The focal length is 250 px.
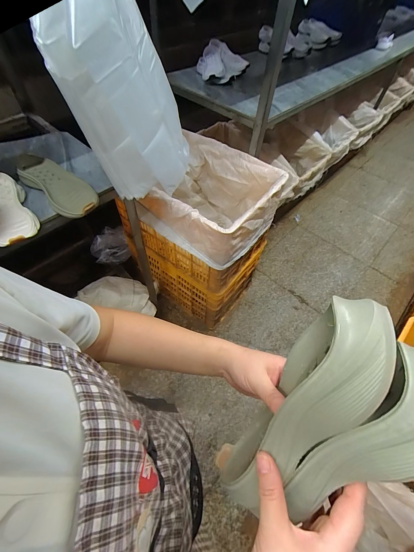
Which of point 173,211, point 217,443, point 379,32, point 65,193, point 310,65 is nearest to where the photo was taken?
point 65,193

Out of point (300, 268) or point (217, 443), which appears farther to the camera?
point (300, 268)

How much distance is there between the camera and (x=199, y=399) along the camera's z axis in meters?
1.292

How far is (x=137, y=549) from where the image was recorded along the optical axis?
0.214m

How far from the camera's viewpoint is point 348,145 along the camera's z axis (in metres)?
1.932

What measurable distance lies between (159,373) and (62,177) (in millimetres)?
1045

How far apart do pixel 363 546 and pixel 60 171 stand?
1.551m

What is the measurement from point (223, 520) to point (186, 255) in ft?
3.613

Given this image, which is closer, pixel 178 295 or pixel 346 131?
pixel 178 295

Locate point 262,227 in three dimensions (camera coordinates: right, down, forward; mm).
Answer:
(252, -219, 1138)

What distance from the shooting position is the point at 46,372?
0.664ft

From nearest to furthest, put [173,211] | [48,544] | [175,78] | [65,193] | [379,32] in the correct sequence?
[48,544], [65,193], [173,211], [175,78], [379,32]

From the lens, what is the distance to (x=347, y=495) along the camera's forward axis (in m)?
0.204

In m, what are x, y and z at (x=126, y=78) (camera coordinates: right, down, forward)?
(-0.154, -0.381, 0.485)

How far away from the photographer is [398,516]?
2.231 ft

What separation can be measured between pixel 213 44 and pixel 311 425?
1882 mm

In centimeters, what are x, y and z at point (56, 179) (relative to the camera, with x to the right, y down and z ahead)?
(-43.6, -27.8, 72.7)

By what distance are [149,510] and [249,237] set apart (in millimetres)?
919

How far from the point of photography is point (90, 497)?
0.567 feet

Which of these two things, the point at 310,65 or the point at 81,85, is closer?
the point at 81,85

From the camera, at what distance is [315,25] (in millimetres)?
1774

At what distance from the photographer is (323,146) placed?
6.007ft

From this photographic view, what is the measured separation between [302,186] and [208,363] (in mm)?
1702
